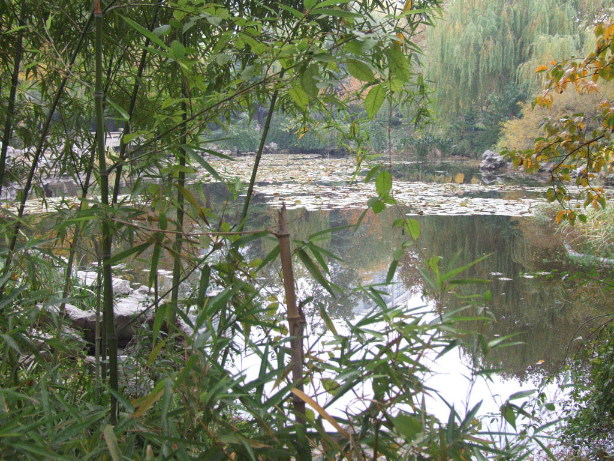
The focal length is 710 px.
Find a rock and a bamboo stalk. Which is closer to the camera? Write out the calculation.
Rock: pixel (93, 280), depth ≈ 469.0 cm
Bamboo stalk: pixel (180, 203), depth ≈ 185.5 cm
Compare the depths: 185.5 < 469.0
Answer: bamboo stalk
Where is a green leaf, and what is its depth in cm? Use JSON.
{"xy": [146, 33], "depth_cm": 140.6}
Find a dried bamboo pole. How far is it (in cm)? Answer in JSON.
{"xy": [291, 312], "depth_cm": 133.1}
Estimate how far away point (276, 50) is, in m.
1.418
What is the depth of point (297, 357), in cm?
132.2
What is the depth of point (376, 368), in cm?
129.6
